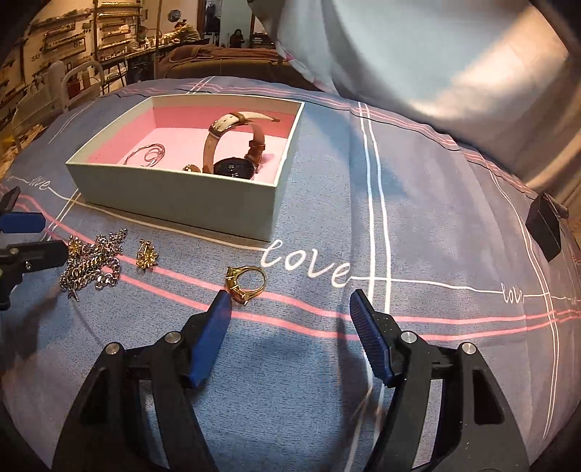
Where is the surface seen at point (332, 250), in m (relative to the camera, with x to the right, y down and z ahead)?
(0.030, 0.011, 0.157)

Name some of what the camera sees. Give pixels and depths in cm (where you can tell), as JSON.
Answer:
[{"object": "box", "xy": [189, 203], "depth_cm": 13.2}, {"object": "gold ring", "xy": [247, 281]}]

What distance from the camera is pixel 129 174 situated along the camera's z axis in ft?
0.386

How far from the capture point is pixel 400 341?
0.230 feet

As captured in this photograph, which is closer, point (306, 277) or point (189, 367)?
point (189, 367)

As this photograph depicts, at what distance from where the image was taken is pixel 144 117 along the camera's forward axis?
0.680 feet

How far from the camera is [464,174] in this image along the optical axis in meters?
0.268

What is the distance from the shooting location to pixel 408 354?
0.211ft

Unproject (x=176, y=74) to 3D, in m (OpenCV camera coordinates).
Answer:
(-0.575, -0.808, 0.802)

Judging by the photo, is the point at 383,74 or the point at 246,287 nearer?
the point at 246,287

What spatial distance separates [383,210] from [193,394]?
0.207m

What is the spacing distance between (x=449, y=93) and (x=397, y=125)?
163 mm

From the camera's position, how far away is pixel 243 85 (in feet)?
1.137

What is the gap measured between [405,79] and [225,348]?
19.65 inches

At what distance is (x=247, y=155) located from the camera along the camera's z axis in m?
0.194

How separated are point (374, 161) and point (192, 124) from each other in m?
0.229

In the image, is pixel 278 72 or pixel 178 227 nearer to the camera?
pixel 178 227

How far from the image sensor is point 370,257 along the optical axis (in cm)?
16.3
